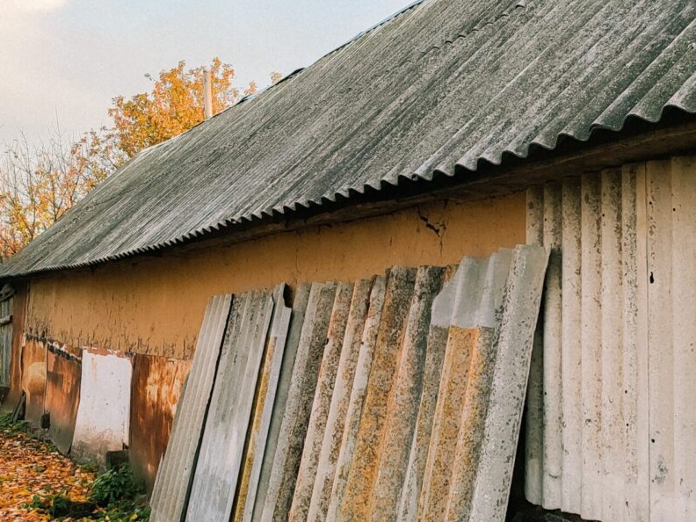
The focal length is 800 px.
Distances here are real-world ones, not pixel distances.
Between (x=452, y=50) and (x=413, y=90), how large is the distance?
63 centimetres

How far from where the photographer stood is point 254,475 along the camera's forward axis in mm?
5802

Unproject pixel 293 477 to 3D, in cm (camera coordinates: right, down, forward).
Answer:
(-35, 143, 536)

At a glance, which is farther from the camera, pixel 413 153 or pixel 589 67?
pixel 413 153

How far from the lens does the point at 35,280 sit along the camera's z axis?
15.9 metres

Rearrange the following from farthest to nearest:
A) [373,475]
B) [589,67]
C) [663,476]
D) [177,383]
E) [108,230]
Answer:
[108,230] → [177,383] → [373,475] → [589,67] → [663,476]

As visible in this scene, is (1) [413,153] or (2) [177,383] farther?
(2) [177,383]

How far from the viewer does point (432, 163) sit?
417 cm

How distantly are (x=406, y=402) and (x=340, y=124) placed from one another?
3.20m

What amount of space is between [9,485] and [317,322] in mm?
6487

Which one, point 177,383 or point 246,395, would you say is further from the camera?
point 177,383

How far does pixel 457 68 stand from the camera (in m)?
5.83

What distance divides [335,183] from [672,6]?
233cm

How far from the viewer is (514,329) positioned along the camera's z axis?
3.81 meters

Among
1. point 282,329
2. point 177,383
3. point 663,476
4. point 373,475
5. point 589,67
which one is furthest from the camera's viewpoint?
point 177,383

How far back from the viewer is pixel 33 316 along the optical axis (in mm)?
16354

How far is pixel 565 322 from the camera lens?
368 cm

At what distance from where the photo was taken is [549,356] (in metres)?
3.78

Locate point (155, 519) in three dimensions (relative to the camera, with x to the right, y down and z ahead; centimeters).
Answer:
(-172, 234, 747)

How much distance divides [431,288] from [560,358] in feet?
3.49

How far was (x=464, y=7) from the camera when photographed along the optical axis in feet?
25.0

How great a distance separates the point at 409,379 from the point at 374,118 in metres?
2.48

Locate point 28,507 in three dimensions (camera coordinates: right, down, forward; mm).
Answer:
(-3329, 2598, 8850)
